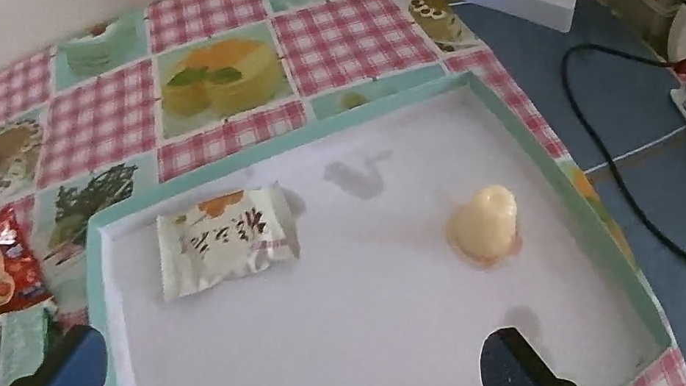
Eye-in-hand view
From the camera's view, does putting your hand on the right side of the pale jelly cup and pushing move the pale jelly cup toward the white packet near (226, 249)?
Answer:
yes
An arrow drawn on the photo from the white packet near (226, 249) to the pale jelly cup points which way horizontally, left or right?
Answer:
right
